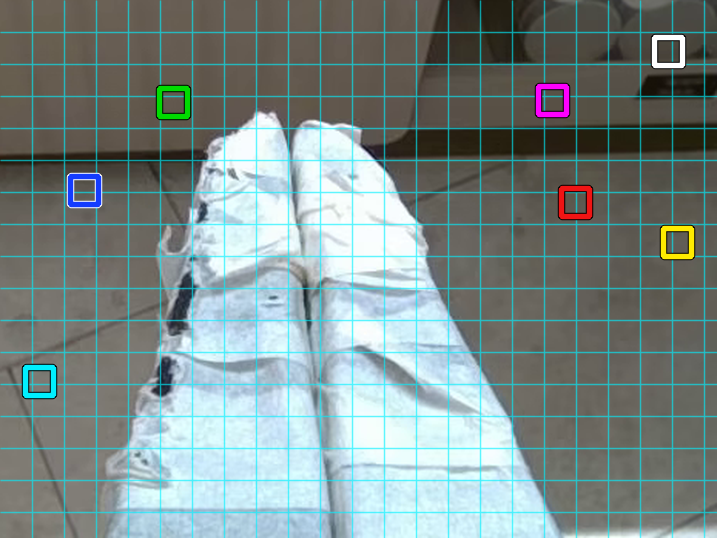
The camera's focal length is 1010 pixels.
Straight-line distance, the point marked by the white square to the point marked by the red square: 0.154 meters.
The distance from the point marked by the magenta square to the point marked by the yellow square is 0.171 meters.
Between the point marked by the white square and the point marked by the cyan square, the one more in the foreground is the point marked by the cyan square.
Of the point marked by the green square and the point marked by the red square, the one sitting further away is the point marked by the red square.
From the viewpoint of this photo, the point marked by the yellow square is 0.949 meters away.
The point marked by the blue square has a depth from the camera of 0.899 meters.
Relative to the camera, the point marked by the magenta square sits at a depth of 0.916 meters.
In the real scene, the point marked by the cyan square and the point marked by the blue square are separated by 0.196 meters, point to point.
